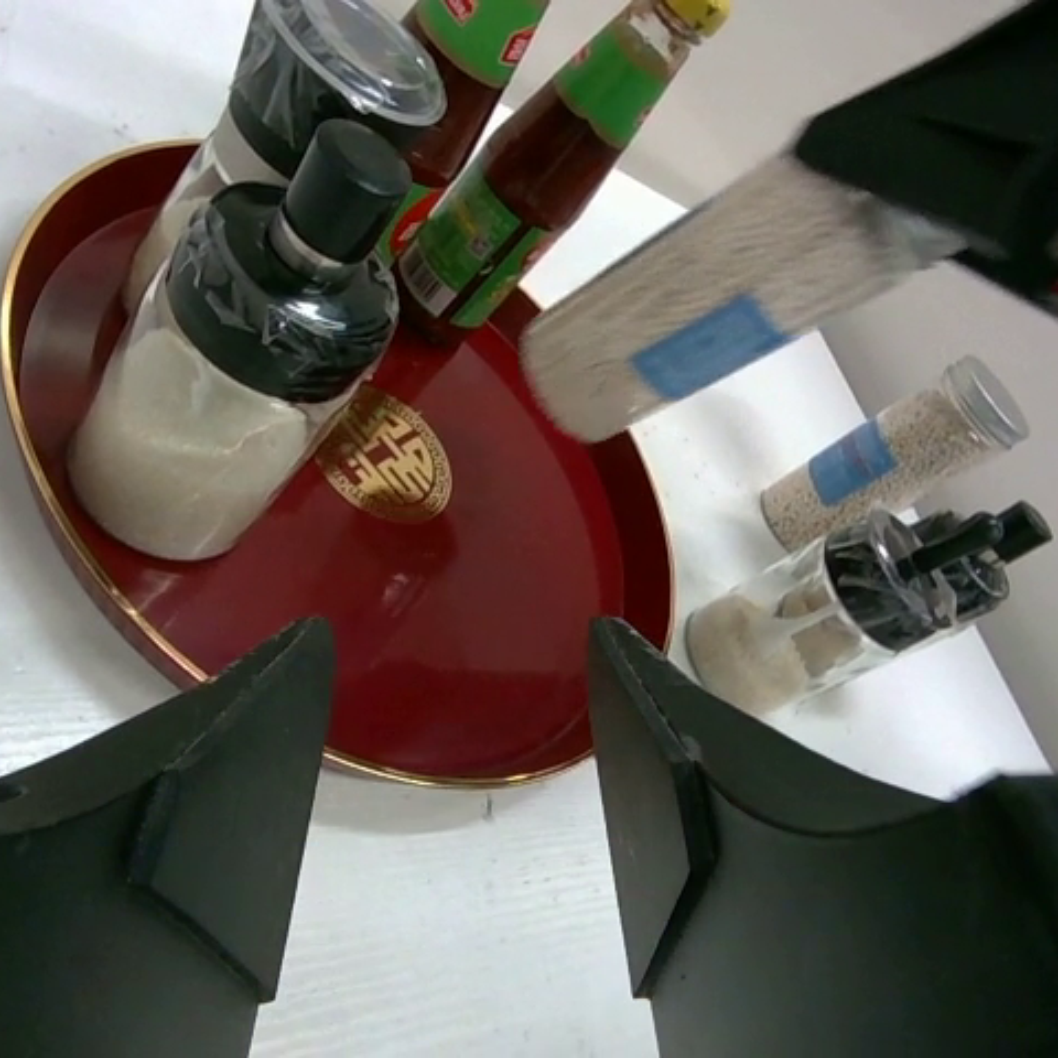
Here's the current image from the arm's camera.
[request] Determine the physical width of the dark lid at (347, 192). Measure in metres.
[reply] Close to 0.023 m.
[request] Estimate the camera's range to the tray. Measure in metres.
[reply] 0.369 m or so.
[request] Determine the distance from the dark lid at (347, 192) to the tray at (459, 538). Measure in metres.
[reply] approx 0.191 m
